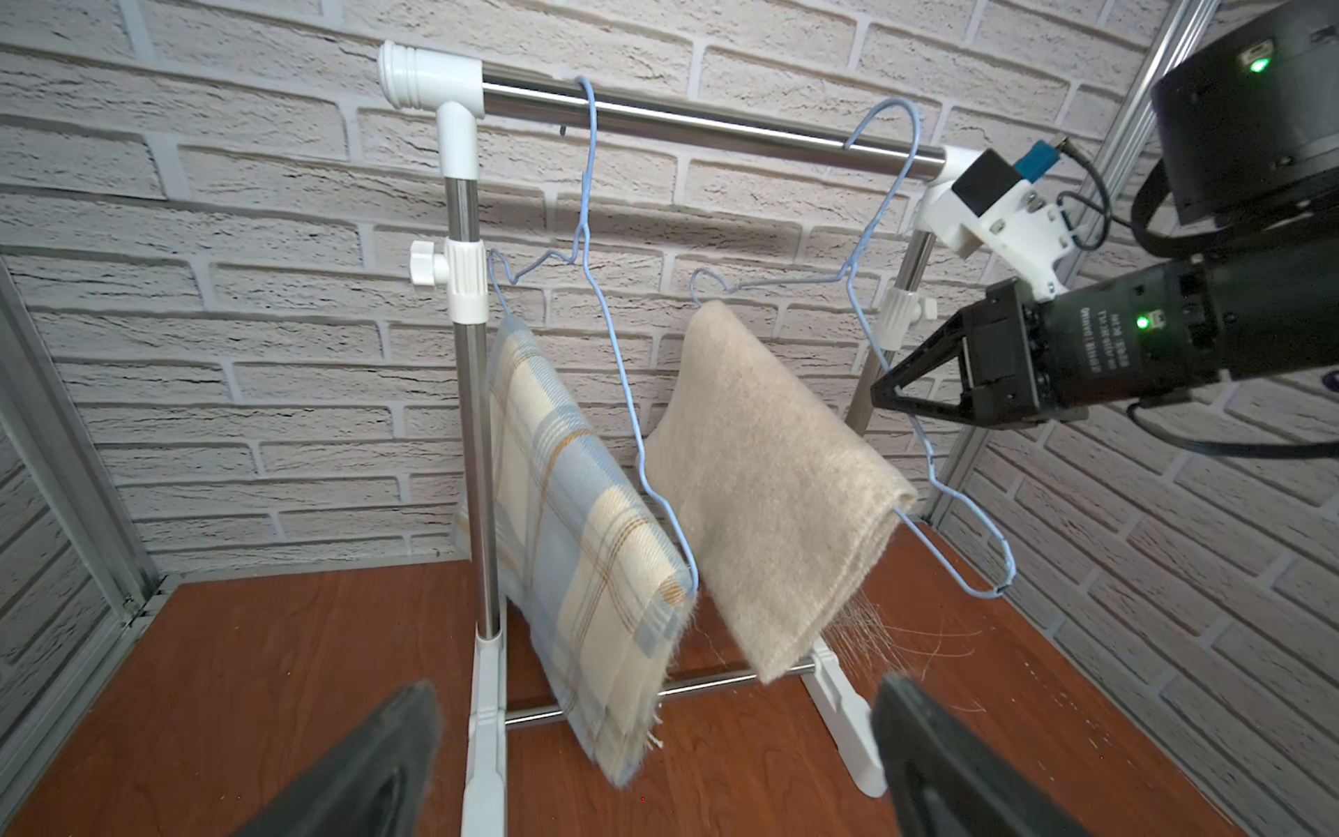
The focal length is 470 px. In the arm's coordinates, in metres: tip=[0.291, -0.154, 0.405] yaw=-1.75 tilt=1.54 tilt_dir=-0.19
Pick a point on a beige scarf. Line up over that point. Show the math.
Beige scarf: at (775, 471)
Spot straight below the gripper: below the picture
Offset right in the picture ≈ 0.094 m
Offset up in the picture ≈ 0.214 m
Picture right, in the arm's axes = (cos(yaw), sin(yaw)) = (cos(-1.75), sin(-1.75)) = (-0.178, -0.984)
Picture up, in the arm's axes = (-sin(yaw), cos(yaw)) = (0.984, -0.178)
Move = offset right × picture right + offset up × picture up = 0.094 × (-0.178, -0.984) + 0.214 × (0.984, -0.178) = (0.194, -0.131) m
Goal = tip + move = (0.291, -0.154) + (0.194, -0.131) = (0.485, -0.285) m
Distance to move = √(0.194² + (-0.131)²) = 0.234 m
Lined up before moving (within 0.02 m)? 0.234 ≥ 0.02, so no
